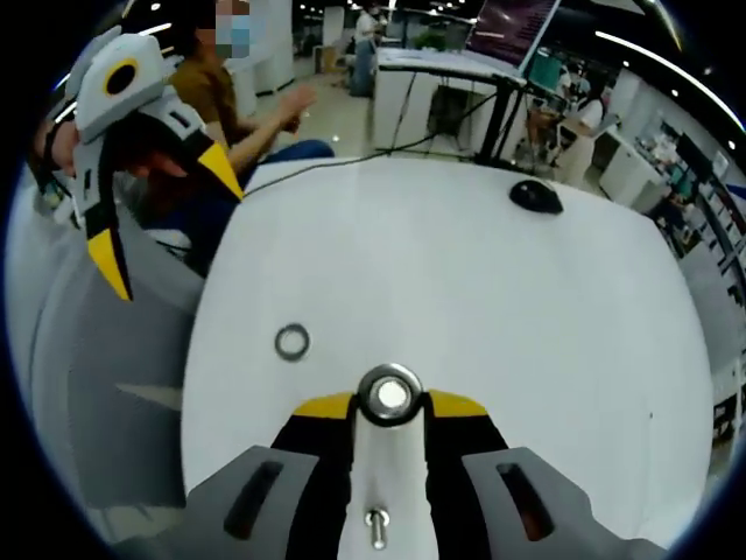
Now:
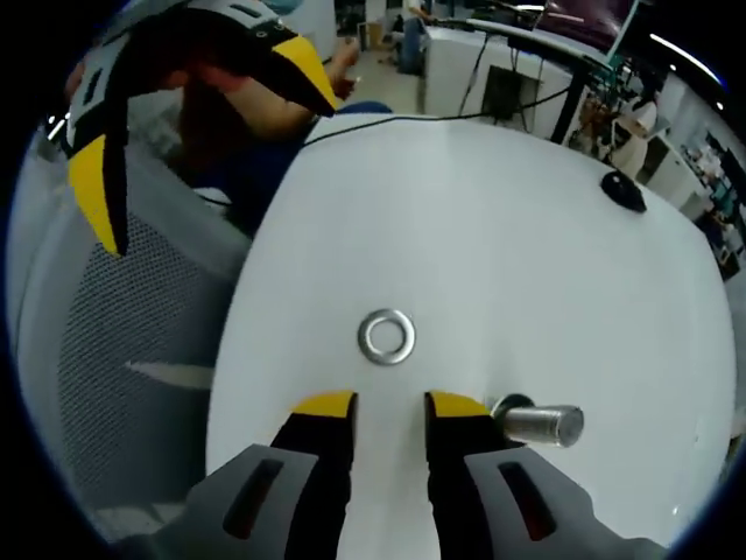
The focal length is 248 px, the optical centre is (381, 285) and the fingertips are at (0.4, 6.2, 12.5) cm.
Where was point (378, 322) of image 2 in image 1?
[288, 332]
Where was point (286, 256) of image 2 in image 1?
[228, 292]
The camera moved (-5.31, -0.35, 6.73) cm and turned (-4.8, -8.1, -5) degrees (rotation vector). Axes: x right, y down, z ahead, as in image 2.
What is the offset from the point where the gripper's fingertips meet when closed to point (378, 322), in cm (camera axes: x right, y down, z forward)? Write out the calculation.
Same point in image 1: (288, 332)
Lens distortion: too large to triangulate
Depth ≈ 16.0 cm
Right of the camera = (x − centre x) × depth ÷ focal length = (378 − 381) × 16.0 ÷ 248 = -0.2 cm
Down from the camera = (y − centre y) × depth ÷ focal length = (322 − 285) × 16.0 ÷ 248 = 2.4 cm
Offset = (right, down, depth) − fingertips = (-0.2, 2.4, 16.0) − (0.4, 6.2, 12.5) = (-0.6, -3.8, 3.5) cm
Between the fingers? no
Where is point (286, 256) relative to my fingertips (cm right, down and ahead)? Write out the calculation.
Same point in image 1: (228, 292)
Lens distortion: too large to triangulate
Depth ≈ 18.8 cm
Right of the camera ≈ -7.6 cm
Down from the camera ≈ -2.4 cm
Offset = (right, down, depth) − fingertips = (-7.6, -2.4, 18.8) − (0.4, 6.2, 12.5) = (-8.0, -8.6, 6.3) cm
Between the fingers? no
